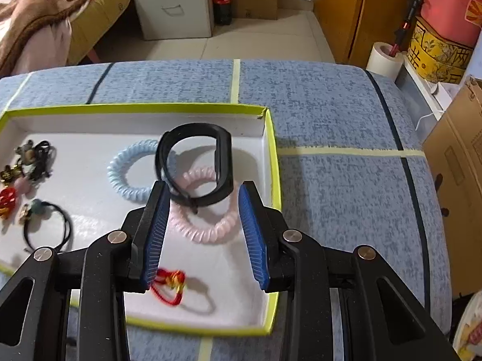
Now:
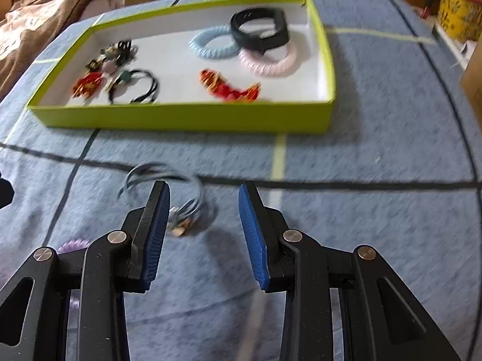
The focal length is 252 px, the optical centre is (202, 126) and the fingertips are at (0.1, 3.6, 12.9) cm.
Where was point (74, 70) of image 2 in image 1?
out of view
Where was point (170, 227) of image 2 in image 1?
out of view
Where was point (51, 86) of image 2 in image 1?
out of view
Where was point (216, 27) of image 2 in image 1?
[143, 139]
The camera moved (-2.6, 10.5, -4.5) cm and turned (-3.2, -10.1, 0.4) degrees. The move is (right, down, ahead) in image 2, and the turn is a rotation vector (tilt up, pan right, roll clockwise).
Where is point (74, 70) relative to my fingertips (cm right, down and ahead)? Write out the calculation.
Match in image 1: out of view, so can't triangulate
Depth ≈ 27.7 cm
Right of the camera ≈ -15.7 cm
Down from the camera ≈ -6.9 cm
From the fingertips = (right, down, depth) - fingertips = (-15.7, -6.9, 27.7) - (0.1, 3.6, 12.9) = (-15.8, -10.5, 14.8) cm
Would the fingertips close on that exact spot? no
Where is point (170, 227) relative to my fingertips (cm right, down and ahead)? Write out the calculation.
Match in image 1: out of view, so can't triangulate
Depth ≈ 14.0 cm
Right of the camera ≈ -1.9 cm
Down from the camera ≈ 6.0 cm
From the fingertips = (right, down, depth) - fingertips = (-1.9, 6.0, 14.0) - (0.1, 3.6, 12.9) = (-2.0, 2.4, 1.1) cm
Would the fingertips close on that exact spot? no
